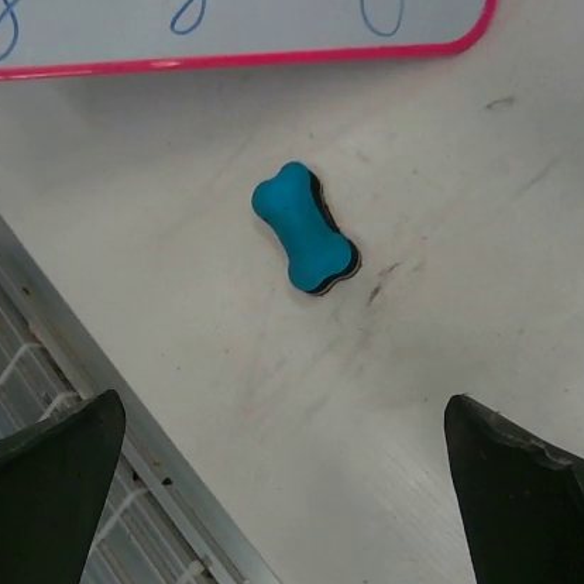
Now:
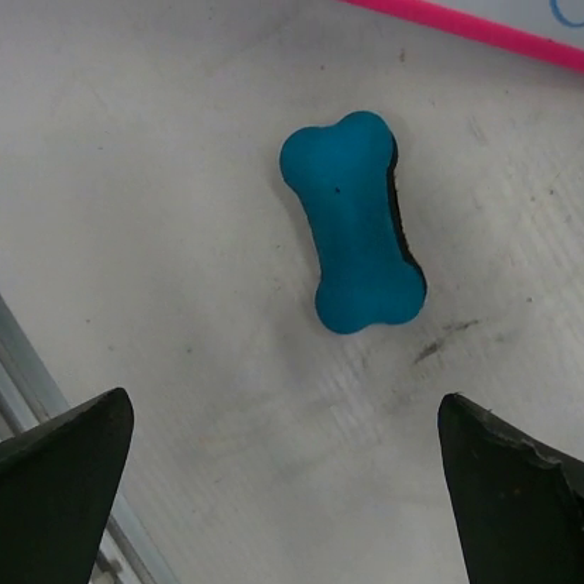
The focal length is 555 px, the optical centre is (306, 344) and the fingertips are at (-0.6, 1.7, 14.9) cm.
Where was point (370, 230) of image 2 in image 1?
[309, 222]
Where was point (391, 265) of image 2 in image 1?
[326, 237]
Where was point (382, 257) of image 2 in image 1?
[320, 235]
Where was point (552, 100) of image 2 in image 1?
[396, 113]
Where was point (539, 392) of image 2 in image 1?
[451, 294]
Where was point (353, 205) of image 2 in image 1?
[296, 213]
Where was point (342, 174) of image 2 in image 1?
[286, 198]
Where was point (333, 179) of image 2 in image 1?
[282, 203]
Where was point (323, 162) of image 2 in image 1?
[274, 195]
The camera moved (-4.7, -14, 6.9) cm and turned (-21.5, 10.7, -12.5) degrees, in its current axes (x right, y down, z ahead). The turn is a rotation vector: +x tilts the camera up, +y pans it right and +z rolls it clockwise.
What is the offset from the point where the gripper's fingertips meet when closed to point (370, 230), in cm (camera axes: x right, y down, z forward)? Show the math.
Same point in image 1: (309, 222)
Lens distortion: small
Corrected for the turn = (309, 222) rotated by (21.5, -10.7, 12.5) degrees = (253, -39)
Shift in y = -39 - 230 = -269 px
Pixels from centre = -39 - 344 = -383 px
Depth = (focal length * move down - pixels from centre * move ahead) / shift = (555 * (-14) - (-383) * 6.9) / (-269) = (-7770 - (-2642.7)) / (-269) = -5127.3 / (-269) = 19.1 cm
Right of the camera = (x - centre x) * depth / focal length = (370 - 306) * 19.1 / 555 = 2.2 cm
Down from the camera = (y - centre y) * depth / focal length = (230 - 344) * 19.1 / 555 = -3.9 cm
From the fingertips = (right, down, depth) - fingertips = (2.2, -3.9, 19.1) - (-0.6, 1.7, 14.9) = (2.8, -5.6, 4.2) cm
Between the fingers? no
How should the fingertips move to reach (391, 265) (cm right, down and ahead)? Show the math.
Same point in image 1: (326, 237)
Lens distortion: small
Corrected for the turn = (326, 237) rotated by (21.5, -10.7, 12.5) degrees = (268, -13)
Shift in y = -13 - 265 = -278 px
Pixels from centre = -13 - 344 = -357 px
Depth = (focal length * move down - pixels from centre * move ahead) / shift = (555 * (-14) - (-357) * 6.9) / (-278) = (-7770 - (-2463.3)) / (-278) = -5306.7 / (-278) = 19.1 cm
Right of the camera = (x - centre x) * depth / focal length = (391 - 306) * 19.1 / 555 = 2.9 cm
Down from the camera = (y - centre y) * depth / focal length = (265 - 344) * 19.1 / 555 = -2.7 cm
From the fingertips = (right, down, depth) - fingertips = (2.9, -2.7, 19.1) - (-0.6, 1.7, 14.9) = (3.5, -4.4, 4.2) cm
Between the fingers? no
